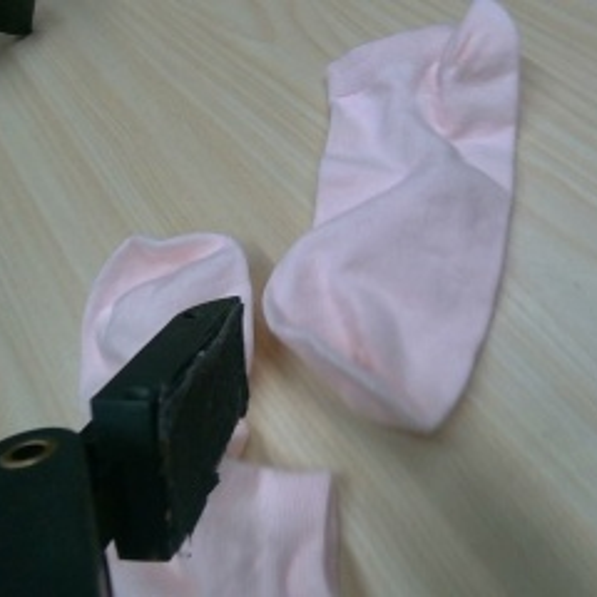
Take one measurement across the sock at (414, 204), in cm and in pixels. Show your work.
True size ≈ 7.5 cm
Endpoints: (318, 177), (505, 231)
Size in pixels = √((505 - 318)² + (231 - 177)²) = 195 px
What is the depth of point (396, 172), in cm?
20.6
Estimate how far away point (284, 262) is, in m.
0.18
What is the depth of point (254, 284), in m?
0.20
